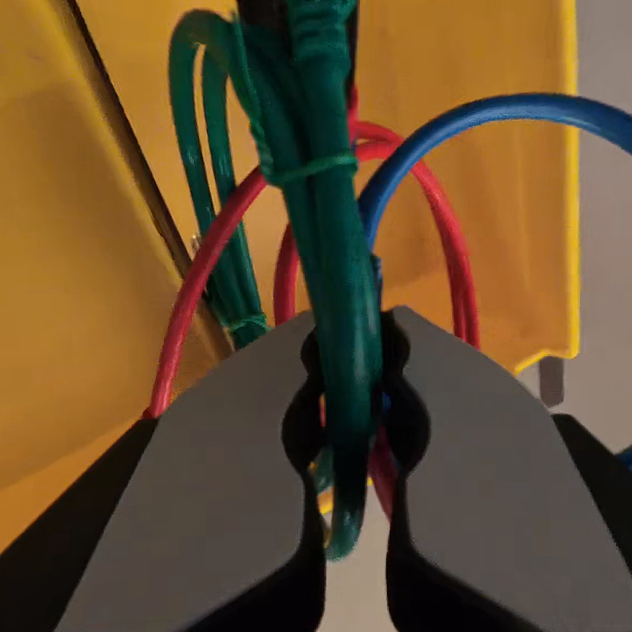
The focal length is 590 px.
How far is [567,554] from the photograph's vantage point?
0.226 feet

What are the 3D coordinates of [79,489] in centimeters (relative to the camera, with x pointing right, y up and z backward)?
(-3.2, -2.5, -8.4)

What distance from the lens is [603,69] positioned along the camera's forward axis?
34.0 centimetres

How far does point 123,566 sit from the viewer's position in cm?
7.2

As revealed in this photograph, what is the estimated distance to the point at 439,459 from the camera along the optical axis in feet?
0.277

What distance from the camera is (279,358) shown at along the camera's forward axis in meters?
0.110

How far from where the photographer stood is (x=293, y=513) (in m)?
0.078

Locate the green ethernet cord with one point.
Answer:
(330,227)

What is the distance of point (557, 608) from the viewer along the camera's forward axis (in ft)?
0.205

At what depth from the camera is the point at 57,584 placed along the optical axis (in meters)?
0.070

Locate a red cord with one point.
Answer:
(444, 211)
